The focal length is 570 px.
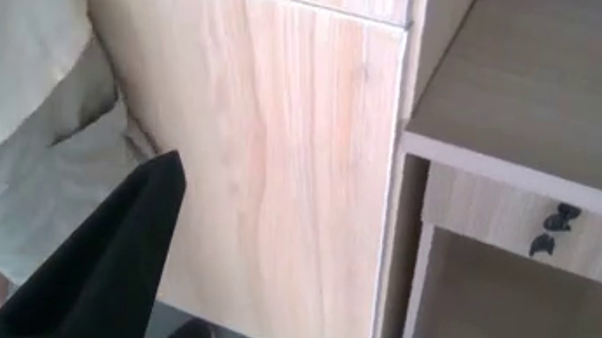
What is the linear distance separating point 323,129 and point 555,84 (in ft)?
0.813

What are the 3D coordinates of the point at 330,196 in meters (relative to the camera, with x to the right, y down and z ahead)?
(0.037, 0.035, 0.681)

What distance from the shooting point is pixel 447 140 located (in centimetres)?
53.9

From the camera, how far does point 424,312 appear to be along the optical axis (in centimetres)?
91.8

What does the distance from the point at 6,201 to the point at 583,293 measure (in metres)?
0.940

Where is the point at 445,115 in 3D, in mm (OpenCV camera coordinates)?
(144, -51, 561)

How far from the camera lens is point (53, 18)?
22.06 inches

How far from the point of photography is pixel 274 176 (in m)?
0.706

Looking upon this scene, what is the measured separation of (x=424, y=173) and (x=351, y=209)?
9.7 cm

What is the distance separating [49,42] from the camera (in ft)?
1.843

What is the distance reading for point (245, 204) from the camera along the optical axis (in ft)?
2.573

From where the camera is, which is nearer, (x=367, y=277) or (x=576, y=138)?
(x=576, y=138)

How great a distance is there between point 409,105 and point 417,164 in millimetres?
103

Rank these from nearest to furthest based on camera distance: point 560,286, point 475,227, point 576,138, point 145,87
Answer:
point 576,138
point 475,227
point 145,87
point 560,286

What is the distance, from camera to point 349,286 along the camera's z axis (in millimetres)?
796

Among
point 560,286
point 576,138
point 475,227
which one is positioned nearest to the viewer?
point 576,138

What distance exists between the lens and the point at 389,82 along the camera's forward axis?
52.2 cm

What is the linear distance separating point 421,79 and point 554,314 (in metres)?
0.662

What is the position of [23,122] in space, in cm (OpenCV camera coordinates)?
(-25.9, -4.2, 56.6)

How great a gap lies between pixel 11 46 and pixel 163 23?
5.79 inches

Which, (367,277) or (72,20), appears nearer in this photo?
(72,20)

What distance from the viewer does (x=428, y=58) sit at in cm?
55.2

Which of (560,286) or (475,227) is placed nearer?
(475,227)
